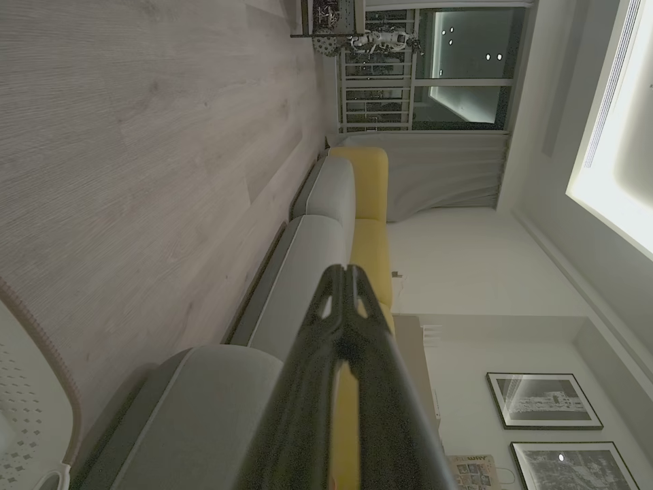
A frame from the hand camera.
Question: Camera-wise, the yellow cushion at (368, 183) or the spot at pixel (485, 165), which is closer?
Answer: the yellow cushion at (368, 183)

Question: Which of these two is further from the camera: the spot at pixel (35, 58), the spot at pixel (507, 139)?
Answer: the spot at pixel (507, 139)

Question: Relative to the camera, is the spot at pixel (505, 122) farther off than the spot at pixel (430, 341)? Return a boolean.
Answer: true

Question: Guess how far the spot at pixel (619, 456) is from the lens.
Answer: about 1.80 m

